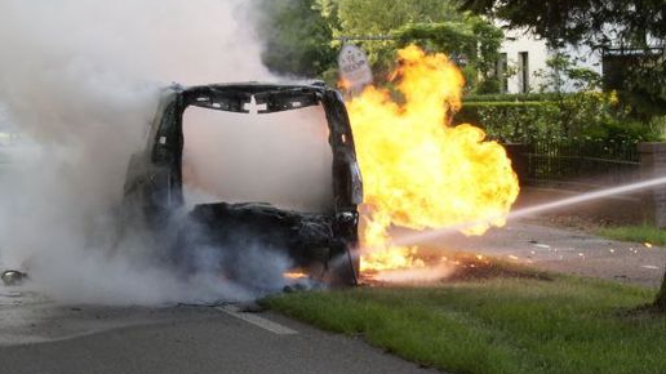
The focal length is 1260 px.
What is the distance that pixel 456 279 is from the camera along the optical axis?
36.4 ft

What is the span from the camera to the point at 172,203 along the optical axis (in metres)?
9.62

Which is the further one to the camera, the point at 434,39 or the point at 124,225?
the point at 434,39

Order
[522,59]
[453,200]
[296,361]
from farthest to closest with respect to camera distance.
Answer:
[522,59]
[453,200]
[296,361]

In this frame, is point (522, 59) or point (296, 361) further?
point (522, 59)

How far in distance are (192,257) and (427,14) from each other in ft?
119

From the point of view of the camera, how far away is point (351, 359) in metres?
7.53

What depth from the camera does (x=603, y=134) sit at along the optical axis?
17210mm

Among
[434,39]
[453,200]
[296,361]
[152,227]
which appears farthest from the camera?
[434,39]

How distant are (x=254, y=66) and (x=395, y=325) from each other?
516 centimetres

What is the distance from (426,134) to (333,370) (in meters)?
6.05

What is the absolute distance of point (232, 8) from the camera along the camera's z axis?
12725 mm

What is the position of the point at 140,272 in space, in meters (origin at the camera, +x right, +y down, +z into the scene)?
(-1.53, 0.68, 9.98)

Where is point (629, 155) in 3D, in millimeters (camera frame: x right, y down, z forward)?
(3786, -408, 16239)

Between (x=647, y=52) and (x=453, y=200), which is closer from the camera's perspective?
(x=453, y=200)

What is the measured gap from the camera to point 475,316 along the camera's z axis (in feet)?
28.8

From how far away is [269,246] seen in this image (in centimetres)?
994

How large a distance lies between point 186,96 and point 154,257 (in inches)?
50.4

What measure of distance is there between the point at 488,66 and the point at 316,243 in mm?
21948

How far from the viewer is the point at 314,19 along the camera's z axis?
26216 millimetres

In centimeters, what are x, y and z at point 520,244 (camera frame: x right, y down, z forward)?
(207, 63, 1400)

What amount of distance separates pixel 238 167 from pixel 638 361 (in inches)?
178

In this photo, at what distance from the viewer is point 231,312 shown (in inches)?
363
